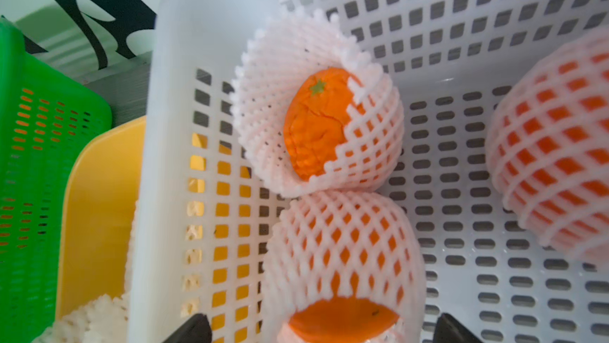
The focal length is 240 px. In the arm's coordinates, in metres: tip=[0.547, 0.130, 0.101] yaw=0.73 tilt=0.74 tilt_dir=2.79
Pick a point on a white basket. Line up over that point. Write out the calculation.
White basket: pixel (548, 324)
Going straight down, the gripper lands at: (328, 323)
Error right in the image ≈ 0.095 m
Error up in the image ≈ -0.009 m
Image right, in the arm's axes = (cos(yaw), sin(yaw)) = (cos(0.73), sin(0.73)) = (0.745, 0.667)
Image up, in the arm's axes = (-sin(yaw), cos(yaw)) = (-0.667, 0.745)
Move = error right · image right + error up · image up = 0.095 · (0.745, 0.667) + (-0.009) · (-0.667, 0.745) = (0.077, 0.057) m
New position = tip + move = (0.547, 0.130) + (0.077, 0.057) = (0.624, 0.187) m
Length of the move = √(0.077² + 0.057²) = 0.096 m
Lined up before the move (within 0.02 m)? 0.096 ≥ 0.02, so no
